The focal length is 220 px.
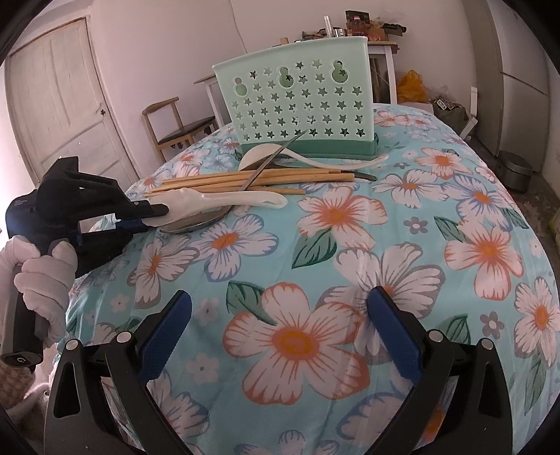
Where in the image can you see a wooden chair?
(178, 126)

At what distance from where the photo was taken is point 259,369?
0.275 feet

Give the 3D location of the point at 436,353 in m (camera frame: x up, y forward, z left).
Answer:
(-0.043, 0.050, -0.054)

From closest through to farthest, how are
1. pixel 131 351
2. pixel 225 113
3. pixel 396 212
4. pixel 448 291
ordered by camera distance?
pixel 131 351, pixel 448 291, pixel 396 212, pixel 225 113

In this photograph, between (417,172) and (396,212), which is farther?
(417,172)

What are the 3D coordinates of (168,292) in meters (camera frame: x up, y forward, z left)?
(-0.044, 0.129, 0.076)

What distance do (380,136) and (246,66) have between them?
0.194 m

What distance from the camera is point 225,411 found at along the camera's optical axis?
68 mm

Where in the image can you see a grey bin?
[516, 172]

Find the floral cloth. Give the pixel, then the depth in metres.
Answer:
(350,228), 0.144 metres

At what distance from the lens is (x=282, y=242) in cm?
14.7

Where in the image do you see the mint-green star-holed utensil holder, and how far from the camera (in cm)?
(297, 105), 21.6 cm

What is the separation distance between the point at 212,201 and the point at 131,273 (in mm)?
95

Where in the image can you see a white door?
[62, 98]

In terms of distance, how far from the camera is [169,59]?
1.280 metres

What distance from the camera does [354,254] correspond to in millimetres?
127

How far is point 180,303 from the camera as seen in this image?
0.303 feet

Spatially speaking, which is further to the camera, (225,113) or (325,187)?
(225,113)

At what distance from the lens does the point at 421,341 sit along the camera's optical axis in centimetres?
5.9

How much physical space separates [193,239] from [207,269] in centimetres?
4.1

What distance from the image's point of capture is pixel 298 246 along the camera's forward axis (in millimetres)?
141

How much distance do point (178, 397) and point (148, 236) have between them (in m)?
0.160

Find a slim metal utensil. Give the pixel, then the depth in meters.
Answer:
(269,157), 0.217 meters
